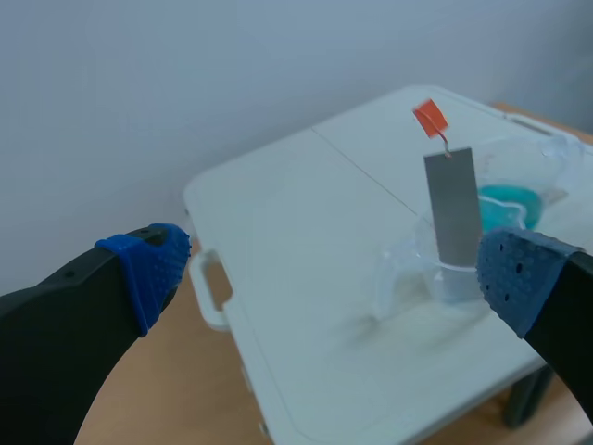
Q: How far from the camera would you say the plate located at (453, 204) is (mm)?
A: ~350 millimetres
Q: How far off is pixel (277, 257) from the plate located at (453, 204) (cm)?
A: ~22.3 centimetres
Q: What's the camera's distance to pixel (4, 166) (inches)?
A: ~25.2 inches
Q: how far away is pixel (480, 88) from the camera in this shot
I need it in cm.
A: ~103.8 centimetres
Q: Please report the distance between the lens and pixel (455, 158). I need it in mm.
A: ~346 millimetres
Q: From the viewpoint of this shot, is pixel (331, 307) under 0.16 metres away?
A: No
